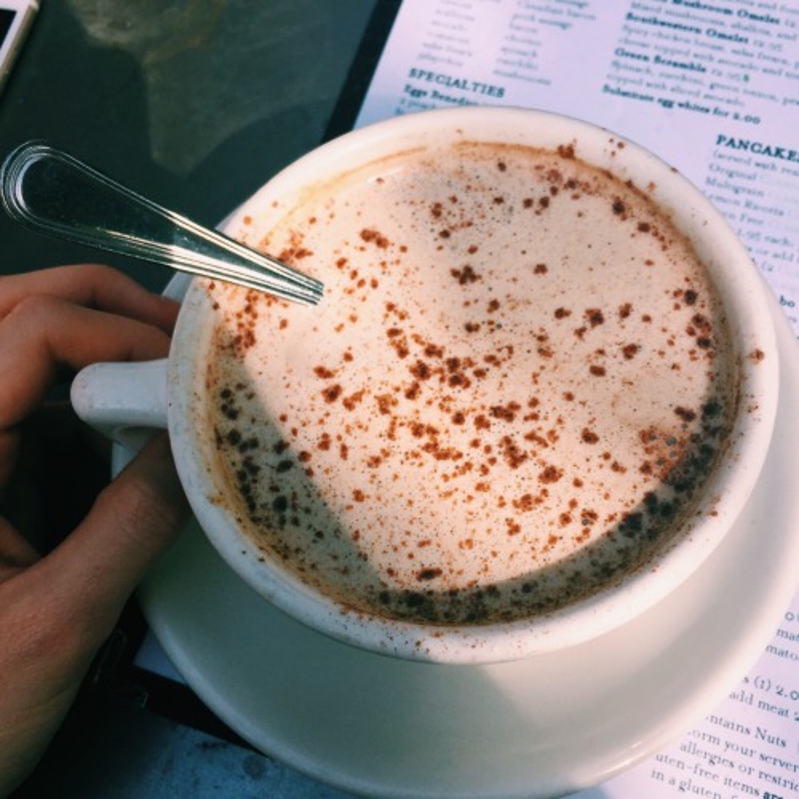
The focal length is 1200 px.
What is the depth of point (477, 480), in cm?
22.9
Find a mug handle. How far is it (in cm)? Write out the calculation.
Pixel: (122, 400)
Edges: (71, 389), (165, 409)
Apparent span = √((165 − 71)² + (409 − 389)²) = 96 px
Actual span ≈ 1.8 cm
Distance from the camera = focal length × actual span ÷ apparent span = 1200 × 1.8 ÷ 96 = 22.5 cm
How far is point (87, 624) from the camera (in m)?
0.24
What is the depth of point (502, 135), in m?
0.24
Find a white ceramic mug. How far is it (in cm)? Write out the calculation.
Pixel: (489, 641)
Edges: (82, 416), (772, 344)
Apparent span = √((772 − 82)² + (416 − 344)²) = 694 px
Actual span ≈ 13.1 cm
Distance from the camera = focal length × actual span ÷ apparent span = 1200 × 13.1 ÷ 694 = 22.7 cm
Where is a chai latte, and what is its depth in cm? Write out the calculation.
Pixel: (470, 387)
Edges: (221, 459), (719, 310)
Apparent span = √((719 − 221)² + (459 − 310)²) = 520 px
Actual span ≈ 10.2 cm
Distance from the camera = focal length × actual span ÷ apparent span = 1200 × 10.2 ÷ 520 = 23.5 cm
